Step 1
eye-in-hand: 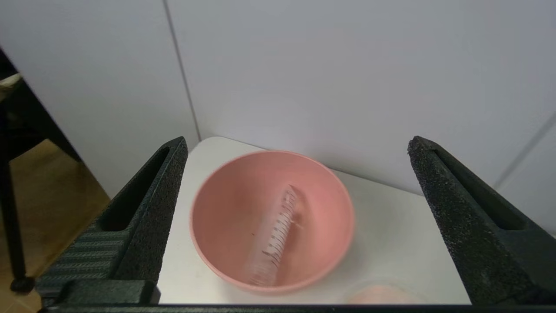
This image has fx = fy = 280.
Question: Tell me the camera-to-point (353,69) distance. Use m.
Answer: 0.288

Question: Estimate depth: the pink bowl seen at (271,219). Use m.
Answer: 0.284

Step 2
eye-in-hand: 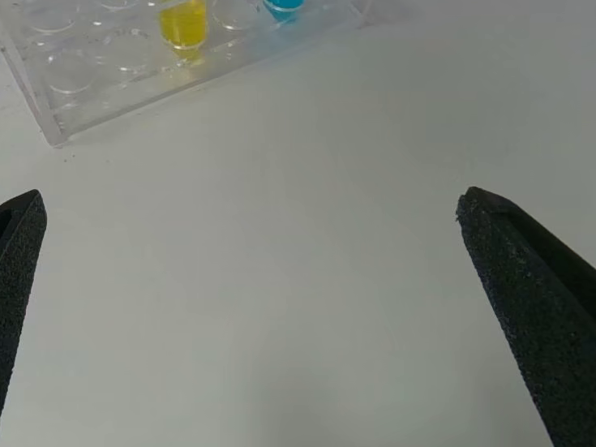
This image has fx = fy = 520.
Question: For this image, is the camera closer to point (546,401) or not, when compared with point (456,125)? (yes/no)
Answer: Yes.

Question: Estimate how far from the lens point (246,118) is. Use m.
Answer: 0.342

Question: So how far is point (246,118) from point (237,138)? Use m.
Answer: 0.017

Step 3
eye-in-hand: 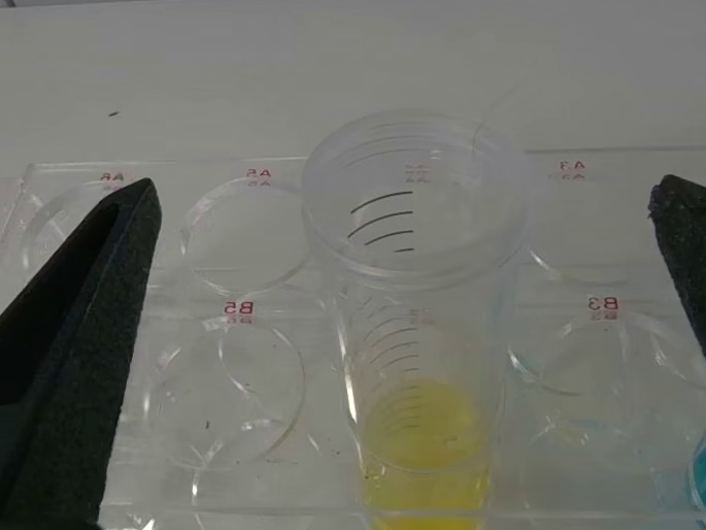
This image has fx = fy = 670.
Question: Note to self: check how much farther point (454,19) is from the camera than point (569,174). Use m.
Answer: 0.055

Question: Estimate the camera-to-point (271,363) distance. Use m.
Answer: 0.212

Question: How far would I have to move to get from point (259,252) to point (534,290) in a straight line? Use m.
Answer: 0.096

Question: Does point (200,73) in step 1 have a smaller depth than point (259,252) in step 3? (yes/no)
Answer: No.

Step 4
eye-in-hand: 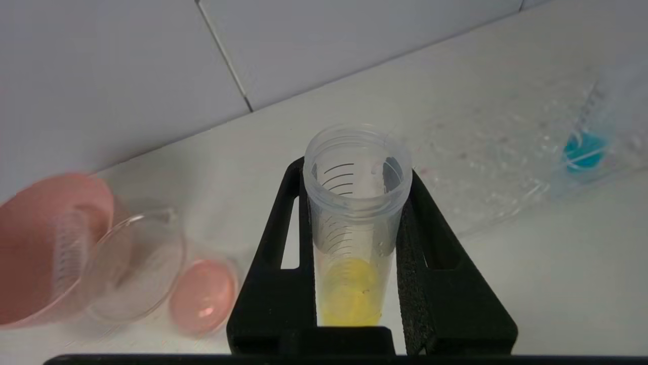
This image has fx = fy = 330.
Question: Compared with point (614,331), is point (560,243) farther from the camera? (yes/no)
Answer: Yes.

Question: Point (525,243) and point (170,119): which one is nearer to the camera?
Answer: point (525,243)

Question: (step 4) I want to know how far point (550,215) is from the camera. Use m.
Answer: 0.307

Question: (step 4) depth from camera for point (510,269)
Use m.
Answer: 0.289

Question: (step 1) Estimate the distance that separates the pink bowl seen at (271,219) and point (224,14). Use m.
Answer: 0.224

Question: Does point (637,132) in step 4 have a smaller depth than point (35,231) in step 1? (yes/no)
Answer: Yes.

